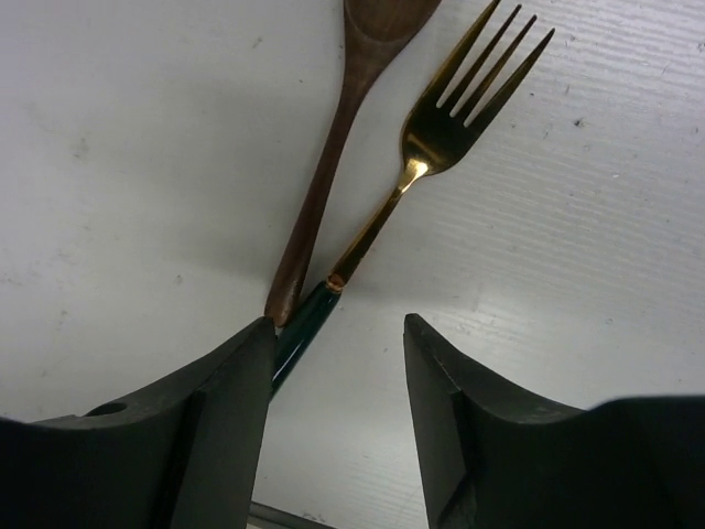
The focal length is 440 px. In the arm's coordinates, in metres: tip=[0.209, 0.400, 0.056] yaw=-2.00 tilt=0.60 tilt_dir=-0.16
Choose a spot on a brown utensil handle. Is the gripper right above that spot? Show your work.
Brown utensil handle: pixel (288, 283)
Where the gripper would land: (354, 294)
Offset right in the image ~ -0.025 m
Offset up in the image ~ 0.005 m
Image right, in the arm's axes = (cos(yaw), sin(yaw)) = (cos(-2.00), sin(-2.00)) = (-0.416, -0.909)
Image up, in the arm's axes = (-sin(yaw), cos(yaw)) = (0.909, -0.416)
Move = offset right * image right + offset up * image up = -0.025 * (-0.416, -0.909) + 0.005 * (0.909, -0.416) = (0.015, 0.021) m
New position = tip + move = (0.209, 0.400) + (0.015, 0.021) = (0.224, 0.421) m
Length of the move = sqrt(0.015**2 + 0.021**2) = 0.026 m
Lined up (within 0.02 m)? 0.026 >= 0.02, so no
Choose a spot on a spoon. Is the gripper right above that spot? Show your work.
Spoon: pixel (380, 27)
Where the gripper would land: (354, 294)
Offset right in the image ~ 0.012 m
Offset up in the image ~ 0.094 m
Image right, in the arm's axes = (cos(yaw), sin(yaw)) = (cos(-2.00), sin(-2.00)) = (-0.416, -0.909)
Image up, in the arm's axes = (-sin(yaw), cos(yaw)) = (0.909, -0.416)
Move = offset right * image right + offset up * image up = 0.012 * (-0.416, -0.909) + 0.094 * (0.909, -0.416) = (0.080, -0.050) m
New position = tip + move = (0.209, 0.400) + (0.080, -0.050) = (0.289, 0.350) m
Length of the move = sqrt(0.080**2 + (-0.050)**2) = 0.094 m
Lined up (within 0.02 m)? 0.094 >= 0.02, so no
